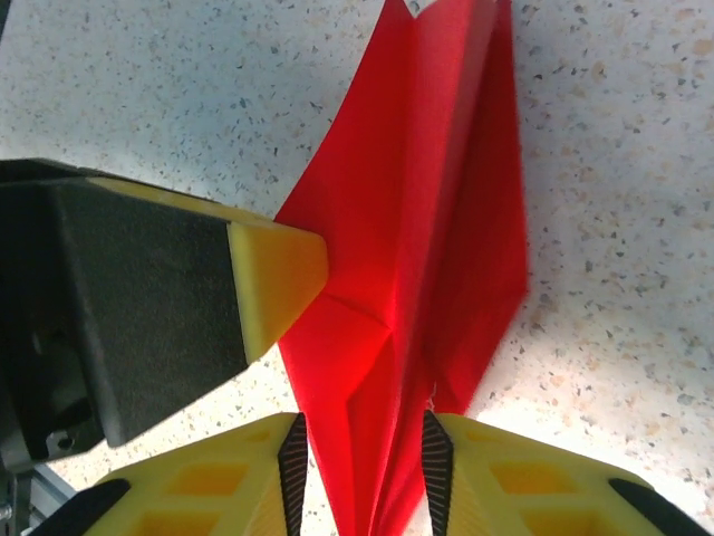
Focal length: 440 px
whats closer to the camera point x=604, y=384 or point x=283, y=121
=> Point x=604, y=384
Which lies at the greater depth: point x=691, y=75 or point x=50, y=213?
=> Point x=691, y=75
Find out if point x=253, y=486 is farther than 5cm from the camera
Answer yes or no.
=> Yes
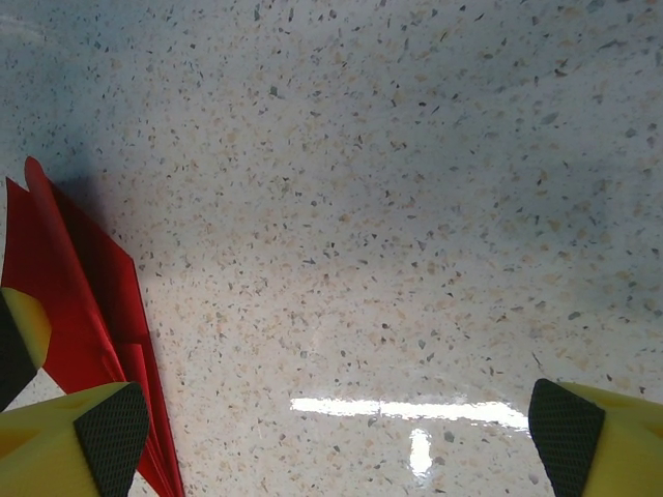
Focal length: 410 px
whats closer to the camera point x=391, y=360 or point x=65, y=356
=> Point x=391, y=360
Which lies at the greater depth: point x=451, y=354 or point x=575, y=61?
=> Point x=451, y=354
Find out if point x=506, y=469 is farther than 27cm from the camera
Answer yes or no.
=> No
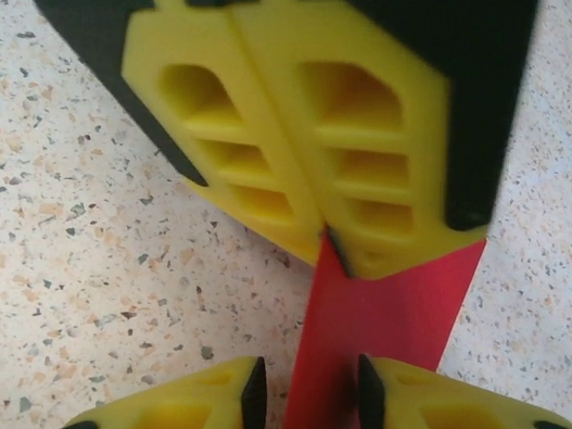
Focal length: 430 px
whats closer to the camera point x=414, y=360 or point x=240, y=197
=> Point x=240, y=197
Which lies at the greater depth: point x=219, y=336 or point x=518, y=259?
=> Point x=518, y=259
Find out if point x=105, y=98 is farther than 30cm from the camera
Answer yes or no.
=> No
